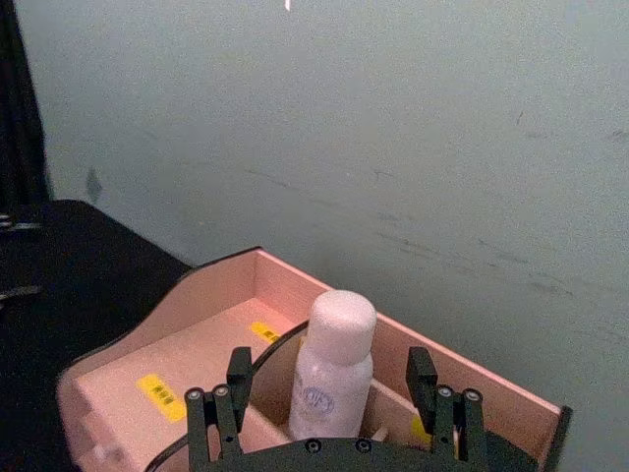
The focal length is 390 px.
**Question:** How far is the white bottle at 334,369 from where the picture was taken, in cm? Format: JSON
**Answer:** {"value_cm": 20.2}

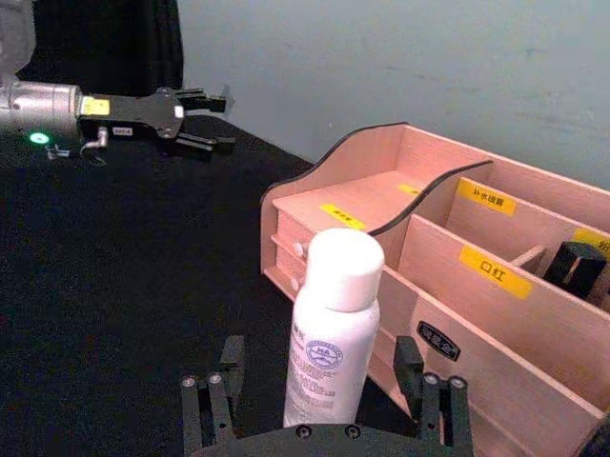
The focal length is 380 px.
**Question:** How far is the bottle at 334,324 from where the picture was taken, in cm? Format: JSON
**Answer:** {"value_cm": 17.2}

